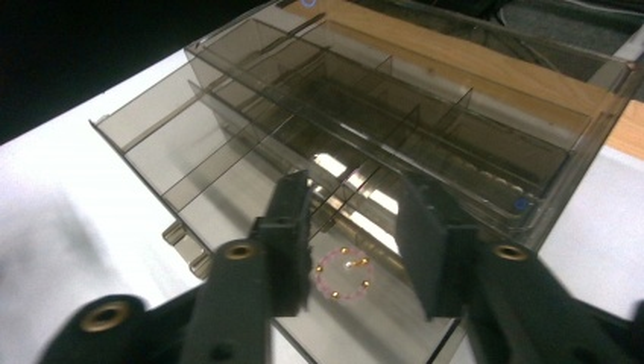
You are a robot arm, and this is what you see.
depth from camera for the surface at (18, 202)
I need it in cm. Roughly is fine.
About 30 cm.
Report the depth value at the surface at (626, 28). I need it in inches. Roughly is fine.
About 53 in.
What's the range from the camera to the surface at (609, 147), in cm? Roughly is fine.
About 26 cm.
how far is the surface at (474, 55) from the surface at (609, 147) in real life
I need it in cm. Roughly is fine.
About 14 cm.
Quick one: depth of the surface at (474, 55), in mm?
About 218 mm.
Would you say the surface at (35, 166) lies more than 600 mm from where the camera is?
No.
